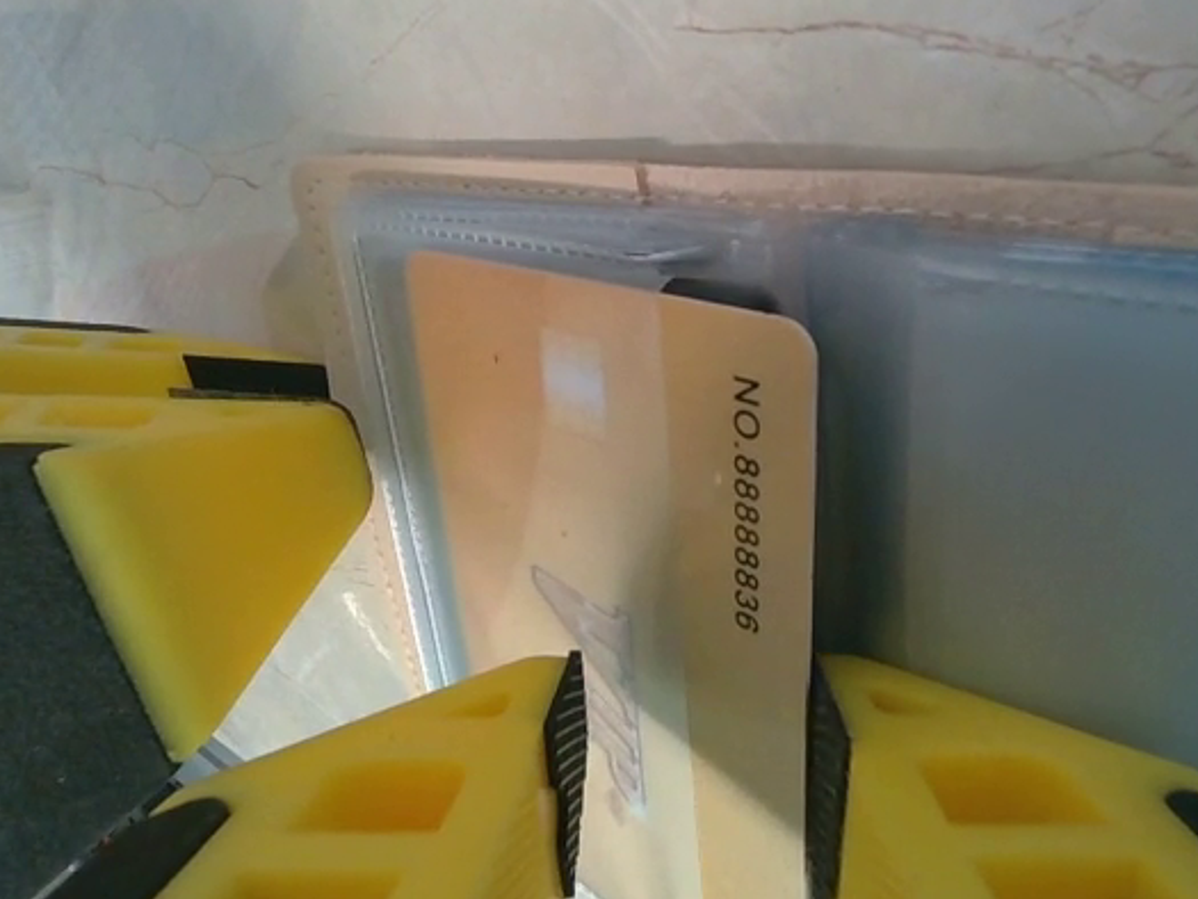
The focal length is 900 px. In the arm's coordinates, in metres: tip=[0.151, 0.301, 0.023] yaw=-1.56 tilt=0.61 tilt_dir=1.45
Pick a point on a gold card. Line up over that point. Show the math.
Gold card: pixel (621, 430)
Spot straight below the gripper: (717, 671)
Error right in the picture ≈ -0.014 m
Error up in the picture ≈ 0.025 m
Picture right, in the arm's axes = (cos(yaw), sin(yaw)) = (cos(-1.56), sin(-1.56)) = (0.011, -1.000)
Picture up, in the arm's axes = (-sin(yaw), cos(yaw)) = (1.000, 0.011)
Move = error right · picture right + error up · picture up = -0.014 · (0.011, -1.000) + 0.025 · (1.000, 0.011) = (0.025, 0.014) m
New position = tip + move = (0.151, 0.301) + (0.025, 0.014) = (0.176, 0.315) m
Distance to move = √(0.025² + 0.014²) = 0.029 m
Lined up before moving (within 0.02 m)? 0.029 ≥ 0.02, so no
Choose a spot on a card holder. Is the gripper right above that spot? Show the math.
Card holder: pixel (1119, 496)
Spot straight below the gripper: (717, 671)
Error right in the picture ≈ 0.034 m
Error up in the picture ≈ 0.031 m
Picture right, in the arm's axes = (cos(yaw), sin(yaw)) = (cos(-1.56), sin(-1.56)) = (0.011, -1.000)
Picture up, in the arm's axes = (-sin(yaw), cos(yaw)) = (1.000, 0.011)
Move = error right · picture right + error up · picture up = 0.034 · (0.011, -1.000) + 0.031 · (1.000, 0.011) = (0.031, -0.034) m
New position = tip + move = (0.151, 0.301) + (0.031, -0.034) = (0.182, 0.267) m
Distance to move = √(0.031² + (-0.034)²) = 0.046 m
Lined up (within 0.02 m)? 0.046 ≥ 0.02, so no
